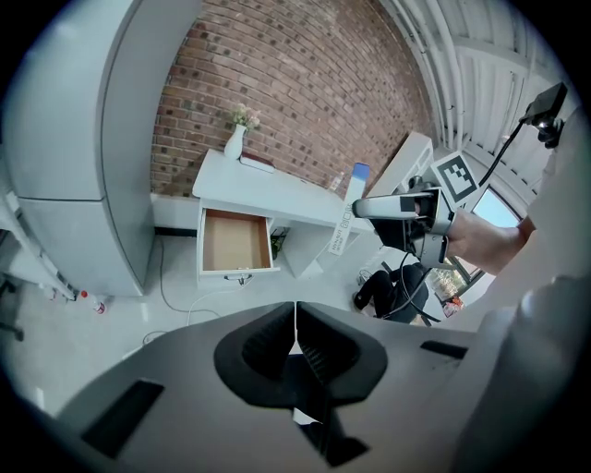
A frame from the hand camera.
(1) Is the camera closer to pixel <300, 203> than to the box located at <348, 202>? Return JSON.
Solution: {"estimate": false}
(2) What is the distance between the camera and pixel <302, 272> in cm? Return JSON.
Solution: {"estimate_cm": 132.5}
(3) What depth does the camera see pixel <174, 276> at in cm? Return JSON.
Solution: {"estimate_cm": 80.6}
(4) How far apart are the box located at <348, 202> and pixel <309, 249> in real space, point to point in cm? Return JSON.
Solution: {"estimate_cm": 111.1}
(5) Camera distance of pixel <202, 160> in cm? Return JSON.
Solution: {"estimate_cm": 81.3}
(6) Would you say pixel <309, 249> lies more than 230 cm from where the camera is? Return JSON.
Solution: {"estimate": false}
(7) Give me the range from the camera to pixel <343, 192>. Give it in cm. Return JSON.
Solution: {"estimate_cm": 171.1}
